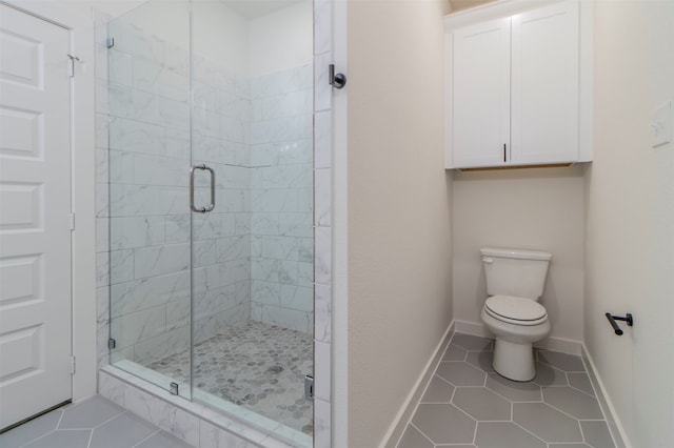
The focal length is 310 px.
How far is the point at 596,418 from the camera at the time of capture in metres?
1.57

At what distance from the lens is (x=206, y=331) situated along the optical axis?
2371mm

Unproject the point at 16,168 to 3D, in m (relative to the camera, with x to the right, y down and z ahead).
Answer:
(-1.52, -0.26, 1.49)

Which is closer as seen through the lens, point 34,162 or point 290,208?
point 34,162

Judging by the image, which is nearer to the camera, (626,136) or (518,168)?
(626,136)

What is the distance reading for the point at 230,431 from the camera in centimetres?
129

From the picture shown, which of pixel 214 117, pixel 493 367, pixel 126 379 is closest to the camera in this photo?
pixel 126 379

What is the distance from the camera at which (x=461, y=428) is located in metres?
1.52

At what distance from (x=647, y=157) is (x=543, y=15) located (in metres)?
1.44

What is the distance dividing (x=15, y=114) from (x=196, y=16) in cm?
133

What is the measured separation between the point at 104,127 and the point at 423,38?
1.92m

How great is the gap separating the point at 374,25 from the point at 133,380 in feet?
6.79

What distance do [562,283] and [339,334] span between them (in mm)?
2067

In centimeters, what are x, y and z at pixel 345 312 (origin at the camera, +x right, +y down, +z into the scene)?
(3, 30, 106)

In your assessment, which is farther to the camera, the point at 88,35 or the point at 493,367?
the point at 493,367

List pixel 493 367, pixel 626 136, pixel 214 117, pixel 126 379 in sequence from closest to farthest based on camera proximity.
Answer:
pixel 626 136 < pixel 126 379 < pixel 493 367 < pixel 214 117

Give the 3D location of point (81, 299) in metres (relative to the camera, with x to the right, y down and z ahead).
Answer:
(-1.41, 0.42, 1.73)

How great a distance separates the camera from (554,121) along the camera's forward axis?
205 centimetres

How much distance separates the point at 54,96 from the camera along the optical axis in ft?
5.28

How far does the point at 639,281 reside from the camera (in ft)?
3.92

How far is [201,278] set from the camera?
2338mm

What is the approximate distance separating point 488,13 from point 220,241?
101 inches

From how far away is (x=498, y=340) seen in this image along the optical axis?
2.00m
